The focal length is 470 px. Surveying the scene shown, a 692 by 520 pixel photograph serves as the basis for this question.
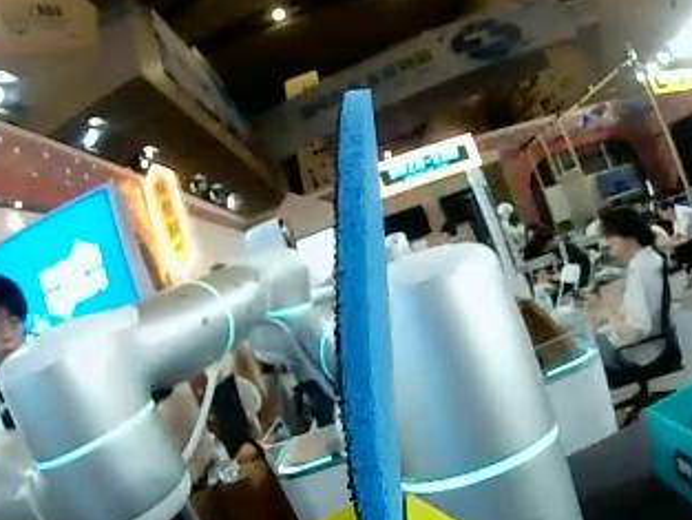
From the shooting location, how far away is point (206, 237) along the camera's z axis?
6.335m

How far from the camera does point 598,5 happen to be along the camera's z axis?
503.3 centimetres

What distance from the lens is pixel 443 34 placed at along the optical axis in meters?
6.333

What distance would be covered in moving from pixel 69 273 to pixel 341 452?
1044 millimetres

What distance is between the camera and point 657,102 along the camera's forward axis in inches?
200.00

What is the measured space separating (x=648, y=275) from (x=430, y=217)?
5.299 meters

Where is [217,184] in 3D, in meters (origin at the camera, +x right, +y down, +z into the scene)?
(-1.996, -1.201, 7.032)

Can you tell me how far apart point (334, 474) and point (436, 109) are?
6582 mm

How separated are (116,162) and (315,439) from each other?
14.320ft

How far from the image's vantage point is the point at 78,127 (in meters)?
3.814

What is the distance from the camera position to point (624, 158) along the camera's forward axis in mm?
5955

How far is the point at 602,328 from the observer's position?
2037mm

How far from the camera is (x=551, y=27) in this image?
223.63 inches

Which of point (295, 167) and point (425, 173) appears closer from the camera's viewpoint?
point (425, 173)

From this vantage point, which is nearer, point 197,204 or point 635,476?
point 635,476

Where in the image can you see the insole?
(363, 315)

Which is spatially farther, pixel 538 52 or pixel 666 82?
pixel 538 52

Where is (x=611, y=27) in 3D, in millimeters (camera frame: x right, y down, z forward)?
(3449, -3328, 5042)
